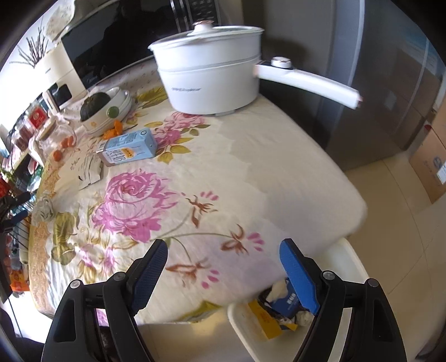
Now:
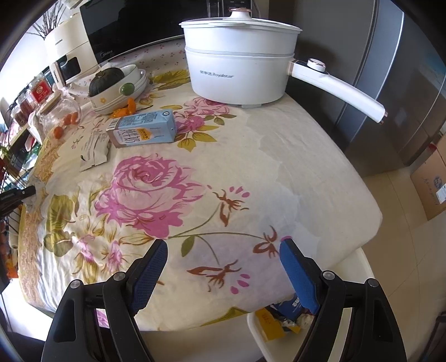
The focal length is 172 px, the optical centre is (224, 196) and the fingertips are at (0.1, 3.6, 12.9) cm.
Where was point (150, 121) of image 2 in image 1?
[131, 141]
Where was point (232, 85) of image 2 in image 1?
[202, 97]
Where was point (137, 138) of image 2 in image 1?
[123, 157]
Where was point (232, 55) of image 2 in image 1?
[196, 69]
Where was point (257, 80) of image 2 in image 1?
[224, 88]
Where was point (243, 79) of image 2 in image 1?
[211, 89]
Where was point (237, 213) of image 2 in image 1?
[207, 215]
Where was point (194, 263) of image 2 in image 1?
[170, 261]
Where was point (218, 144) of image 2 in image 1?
[192, 154]
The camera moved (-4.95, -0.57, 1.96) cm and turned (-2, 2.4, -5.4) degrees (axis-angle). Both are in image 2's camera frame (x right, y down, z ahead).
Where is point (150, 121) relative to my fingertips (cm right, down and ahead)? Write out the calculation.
Match in image 1: (131, 141)
Lens distortion: too large to triangulate
Depth by eye ≈ 22.6 cm
Right of the camera ≈ -11.1 cm
Down from the camera ≈ -11.4 cm
Offset = (right, down, depth) - fingertips = (-11.1, -11.4, 22.6) - (0.1, 3.6, 12.9) = (-11.2, -15.0, 9.7) cm
Is that point where the fingertips would close? no
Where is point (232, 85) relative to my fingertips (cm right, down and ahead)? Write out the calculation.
Match in image 1: (202, 97)
Lens distortion: too large to triangulate
Depth by eye ≈ 25.6 cm
Right of the camera ≈ 1.4 cm
Down from the camera ≈ -19.3 cm
Offset = (right, down, depth) - fingertips = (1.4, -19.3, 25.6) - (0.1, 3.6, 12.9) = (1.3, -22.9, 12.7) cm
Is that point where the fingertips would close? no
